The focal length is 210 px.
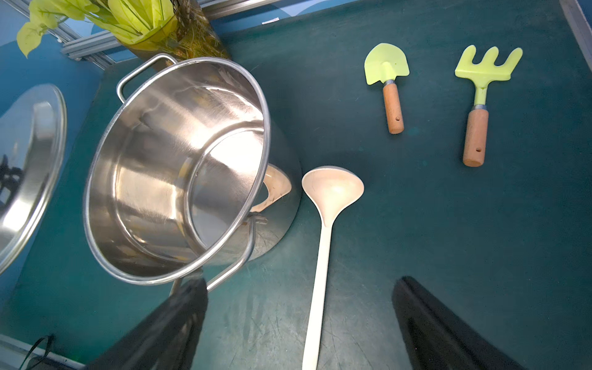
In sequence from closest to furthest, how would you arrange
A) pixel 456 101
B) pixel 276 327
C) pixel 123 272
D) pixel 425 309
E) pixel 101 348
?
pixel 425 309, pixel 123 272, pixel 276 327, pixel 456 101, pixel 101 348

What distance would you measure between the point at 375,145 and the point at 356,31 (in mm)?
257

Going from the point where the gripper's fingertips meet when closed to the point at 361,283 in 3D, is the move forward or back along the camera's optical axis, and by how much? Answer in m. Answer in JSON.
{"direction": "forward", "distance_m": 0.206}

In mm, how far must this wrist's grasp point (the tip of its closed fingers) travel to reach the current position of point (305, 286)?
250

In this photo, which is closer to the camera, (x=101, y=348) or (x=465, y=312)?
(x=465, y=312)

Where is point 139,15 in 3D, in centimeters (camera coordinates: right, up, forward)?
(-26.8, 25.7, 35.5)

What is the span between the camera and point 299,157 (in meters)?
0.390

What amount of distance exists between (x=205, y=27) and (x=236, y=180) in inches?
11.88

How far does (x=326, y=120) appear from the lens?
401 mm

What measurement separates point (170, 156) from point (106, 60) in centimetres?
58.4

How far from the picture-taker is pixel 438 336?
0.227ft

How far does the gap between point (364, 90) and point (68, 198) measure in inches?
30.10

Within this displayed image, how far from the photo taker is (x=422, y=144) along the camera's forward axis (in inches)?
13.34

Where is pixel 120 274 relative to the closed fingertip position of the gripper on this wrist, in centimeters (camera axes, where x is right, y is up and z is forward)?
(-17.0, -3.9, 10.5)

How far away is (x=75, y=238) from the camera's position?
0.483m

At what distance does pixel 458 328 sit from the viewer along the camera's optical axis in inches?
2.58

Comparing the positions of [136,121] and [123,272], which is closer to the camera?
[123,272]

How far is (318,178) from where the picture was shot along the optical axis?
0.313 metres

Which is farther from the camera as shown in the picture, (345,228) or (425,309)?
(345,228)

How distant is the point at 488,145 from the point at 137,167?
0.548m

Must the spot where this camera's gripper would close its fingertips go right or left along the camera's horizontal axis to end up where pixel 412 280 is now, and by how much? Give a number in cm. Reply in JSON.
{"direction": "right", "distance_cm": 4.9}

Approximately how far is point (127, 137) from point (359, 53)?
0.443 meters

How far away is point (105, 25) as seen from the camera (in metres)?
0.346

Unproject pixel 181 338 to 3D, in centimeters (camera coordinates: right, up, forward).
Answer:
(-4.4, -5.9, 8.0)

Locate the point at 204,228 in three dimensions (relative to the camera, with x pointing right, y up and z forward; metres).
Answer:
(-0.173, -0.093, 0.394)

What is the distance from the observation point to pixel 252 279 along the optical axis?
0.345 m

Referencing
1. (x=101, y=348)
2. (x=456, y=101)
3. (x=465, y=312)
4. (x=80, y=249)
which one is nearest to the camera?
(x=465, y=312)
